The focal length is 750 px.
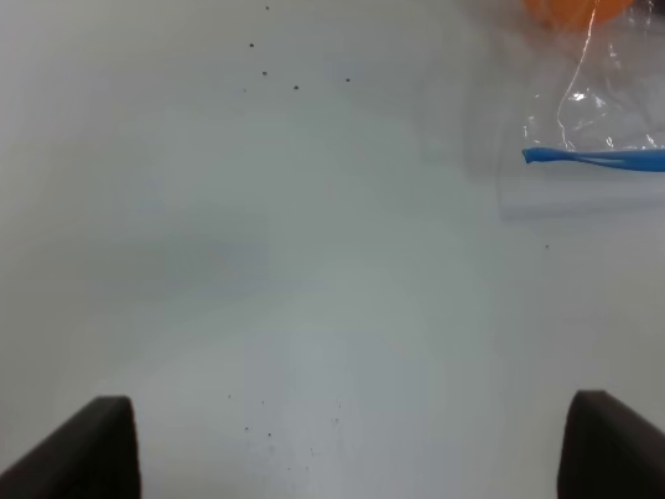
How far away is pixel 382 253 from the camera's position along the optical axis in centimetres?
40.4

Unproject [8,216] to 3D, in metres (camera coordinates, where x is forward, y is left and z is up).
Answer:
(0.420, 0.181, 0.019)

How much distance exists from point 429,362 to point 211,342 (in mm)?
108

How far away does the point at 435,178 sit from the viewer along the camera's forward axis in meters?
0.435

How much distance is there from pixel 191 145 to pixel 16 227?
0.108 m

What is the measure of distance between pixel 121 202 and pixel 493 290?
0.690 ft

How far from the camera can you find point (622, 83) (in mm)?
480

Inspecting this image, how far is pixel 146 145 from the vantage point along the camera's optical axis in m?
0.450

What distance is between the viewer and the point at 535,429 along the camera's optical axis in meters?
0.350

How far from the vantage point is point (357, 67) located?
0.489 meters

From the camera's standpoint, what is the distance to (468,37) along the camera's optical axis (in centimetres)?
50.6

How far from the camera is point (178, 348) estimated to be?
0.370 metres

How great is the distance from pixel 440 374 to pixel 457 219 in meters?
0.096

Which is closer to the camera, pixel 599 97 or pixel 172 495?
pixel 172 495

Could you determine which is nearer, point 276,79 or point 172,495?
point 172,495

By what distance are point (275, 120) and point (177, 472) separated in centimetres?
22.1

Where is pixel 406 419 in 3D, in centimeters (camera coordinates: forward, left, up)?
(35.0, -3.4, -7.9)

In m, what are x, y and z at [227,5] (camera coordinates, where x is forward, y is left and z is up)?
(0.520, 0.072, 0.167)

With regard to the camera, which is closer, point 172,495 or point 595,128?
point 172,495

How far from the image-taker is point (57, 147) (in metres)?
0.448

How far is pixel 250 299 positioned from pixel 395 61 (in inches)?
7.88
